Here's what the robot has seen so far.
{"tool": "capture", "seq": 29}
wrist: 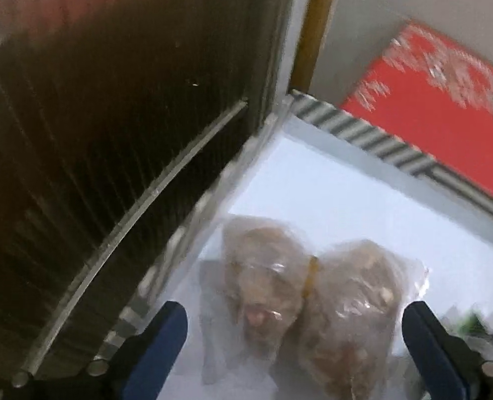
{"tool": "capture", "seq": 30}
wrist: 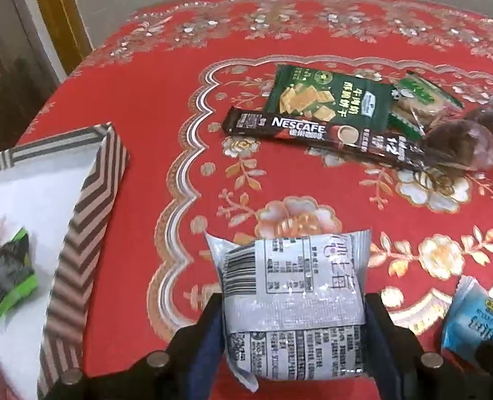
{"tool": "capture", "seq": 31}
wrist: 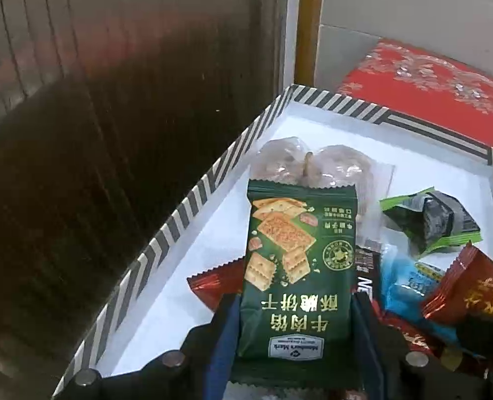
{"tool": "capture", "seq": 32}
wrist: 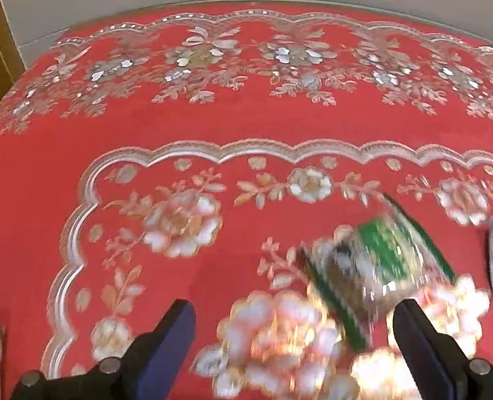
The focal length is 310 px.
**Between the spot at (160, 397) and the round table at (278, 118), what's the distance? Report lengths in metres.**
~0.21 metres

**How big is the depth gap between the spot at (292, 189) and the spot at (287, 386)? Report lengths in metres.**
~0.07 metres

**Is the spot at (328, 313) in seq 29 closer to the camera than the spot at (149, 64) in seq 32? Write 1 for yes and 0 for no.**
1

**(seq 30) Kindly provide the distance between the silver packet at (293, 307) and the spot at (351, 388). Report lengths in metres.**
~0.06 metres

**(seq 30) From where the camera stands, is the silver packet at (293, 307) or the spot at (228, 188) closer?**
the silver packet at (293, 307)

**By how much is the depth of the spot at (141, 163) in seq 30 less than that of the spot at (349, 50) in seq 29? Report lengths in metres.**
0.37 metres

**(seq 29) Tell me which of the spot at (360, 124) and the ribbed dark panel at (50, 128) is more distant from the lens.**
the ribbed dark panel at (50, 128)

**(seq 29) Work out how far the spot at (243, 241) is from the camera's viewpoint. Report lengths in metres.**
~0.13 metres

